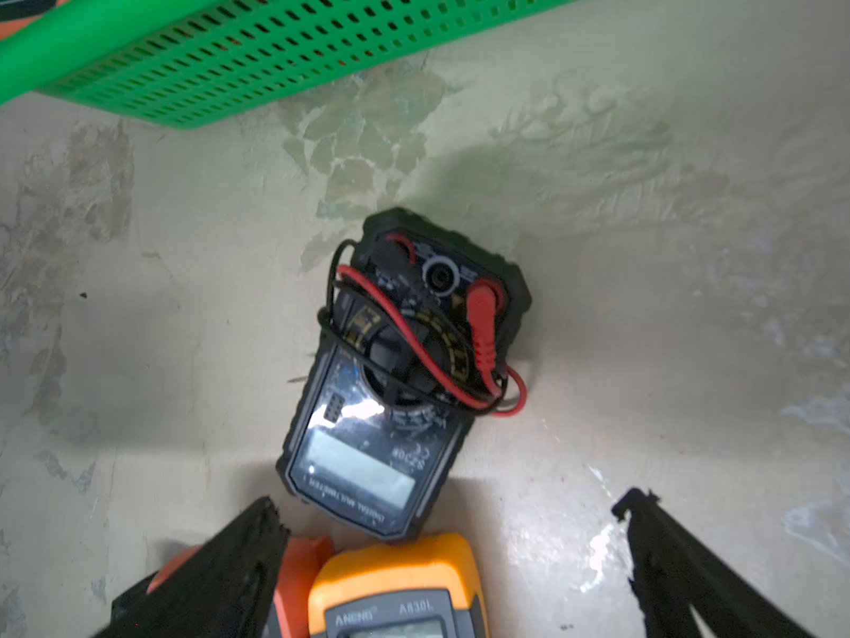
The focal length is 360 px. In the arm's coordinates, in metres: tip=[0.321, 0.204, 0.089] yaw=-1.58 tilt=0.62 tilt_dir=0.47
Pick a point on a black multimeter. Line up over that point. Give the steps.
Black multimeter: at (389, 386)
Spot straight below the gripper: (504, 448)
Offset right in the picture ≈ -0.033 m
Offset up in the picture ≈ 0.030 m
Picture right, in the arm's axes = (cos(yaw), sin(yaw)) = (cos(-1.58), sin(-1.58)) = (-0.009, -1.000)
Picture up, in the arm's axes = (-sin(yaw), cos(yaw)) = (1.000, -0.009)
Move = offset right × picture right + offset up × picture up = -0.033 × (-0.009, -1.000) + 0.030 × (1.000, -0.009) = (0.030, 0.033) m
New position = tip + move = (0.321, 0.204) + (0.030, 0.033) = (0.351, 0.237) m
Distance to move = √(0.030² + 0.033²) = 0.045 m
Lined up to begin with (within 0.02 m)? 0.045 ≥ 0.02, so no
